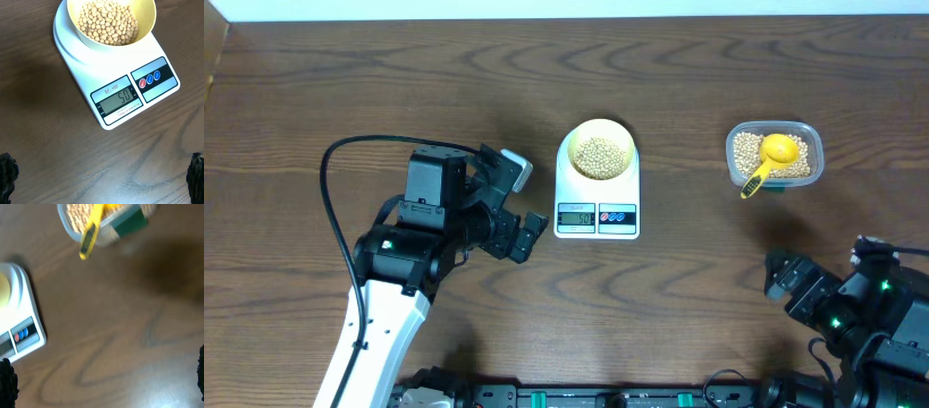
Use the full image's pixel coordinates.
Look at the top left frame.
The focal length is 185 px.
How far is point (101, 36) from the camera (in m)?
0.260
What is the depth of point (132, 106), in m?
0.284
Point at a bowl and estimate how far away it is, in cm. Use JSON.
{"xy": [149, 23], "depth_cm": 25.5}
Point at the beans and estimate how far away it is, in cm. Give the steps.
Position in the image: (108, 21)
Endpoints: (80, 14), (138, 30)
Size in pixels = √((138 - 80)² + (30 - 14)²) = 60 px
Physical size ≈ 9.0 cm
Depth = focal length × physical size / size in pixels = 185 × 9.0 / 60 = 27.8 cm
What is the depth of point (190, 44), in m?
0.344
